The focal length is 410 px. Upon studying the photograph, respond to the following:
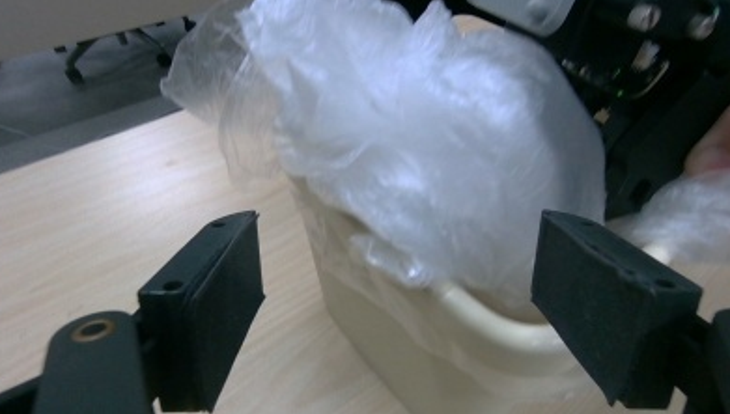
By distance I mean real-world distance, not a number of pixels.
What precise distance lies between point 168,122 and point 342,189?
37.2 cm

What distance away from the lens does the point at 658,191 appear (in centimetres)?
14.7

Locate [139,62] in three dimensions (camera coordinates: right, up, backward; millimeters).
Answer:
(-1075, 689, -1927)

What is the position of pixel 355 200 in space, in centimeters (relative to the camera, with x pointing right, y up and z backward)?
(-0.3, 0.2, -14.4)

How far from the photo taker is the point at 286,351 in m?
0.265

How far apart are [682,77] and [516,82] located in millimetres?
53

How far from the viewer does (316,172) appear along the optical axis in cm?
15.1

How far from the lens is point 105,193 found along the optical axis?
0.368m

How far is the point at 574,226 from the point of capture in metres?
0.087

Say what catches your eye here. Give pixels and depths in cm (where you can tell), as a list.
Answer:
- bin [411,357]: 20.1 cm
- bag [411,144]

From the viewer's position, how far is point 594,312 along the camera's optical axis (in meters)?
0.077

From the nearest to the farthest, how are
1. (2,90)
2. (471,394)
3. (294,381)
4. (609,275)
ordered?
(609,275) < (471,394) < (294,381) < (2,90)

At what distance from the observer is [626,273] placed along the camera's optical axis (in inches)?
2.73

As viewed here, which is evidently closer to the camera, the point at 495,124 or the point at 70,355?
the point at 70,355

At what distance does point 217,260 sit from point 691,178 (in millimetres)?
150

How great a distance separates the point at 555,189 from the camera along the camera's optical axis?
5.80 inches

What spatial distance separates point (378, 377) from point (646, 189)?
0.182 metres

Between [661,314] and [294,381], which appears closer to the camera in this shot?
[661,314]
